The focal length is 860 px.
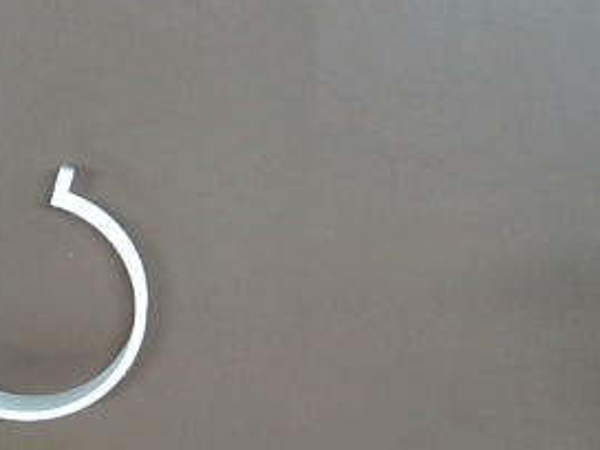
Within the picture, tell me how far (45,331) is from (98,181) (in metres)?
0.112

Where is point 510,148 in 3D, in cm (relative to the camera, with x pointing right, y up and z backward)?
(14.5, 5.4, -61.5)

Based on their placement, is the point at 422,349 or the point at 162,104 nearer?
the point at 162,104

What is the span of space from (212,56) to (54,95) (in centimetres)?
11.0

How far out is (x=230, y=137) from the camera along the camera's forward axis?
58.1 cm

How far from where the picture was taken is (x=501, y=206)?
2.043 ft

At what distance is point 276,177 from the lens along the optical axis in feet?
1.942

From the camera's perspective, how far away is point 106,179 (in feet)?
1.879

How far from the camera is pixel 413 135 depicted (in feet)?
1.976

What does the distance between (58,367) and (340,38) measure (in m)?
0.301

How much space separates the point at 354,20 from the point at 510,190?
0.164 m

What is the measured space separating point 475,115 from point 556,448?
0.258 m

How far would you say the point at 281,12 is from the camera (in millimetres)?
570

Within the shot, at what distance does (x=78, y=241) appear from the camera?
1.894 ft

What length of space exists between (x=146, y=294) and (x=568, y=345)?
30.8 cm

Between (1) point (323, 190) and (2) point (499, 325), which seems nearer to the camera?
(1) point (323, 190)

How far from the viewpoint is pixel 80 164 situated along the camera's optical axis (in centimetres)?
56.8

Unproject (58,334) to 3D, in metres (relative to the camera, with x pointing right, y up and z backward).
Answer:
(-0.169, -0.076, -0.588)

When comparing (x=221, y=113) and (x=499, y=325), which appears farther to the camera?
(x=499, y=325)

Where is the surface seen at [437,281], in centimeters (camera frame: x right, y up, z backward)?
(9.6, -3.9, -62.6)

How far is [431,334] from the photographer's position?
63.3 centimetres
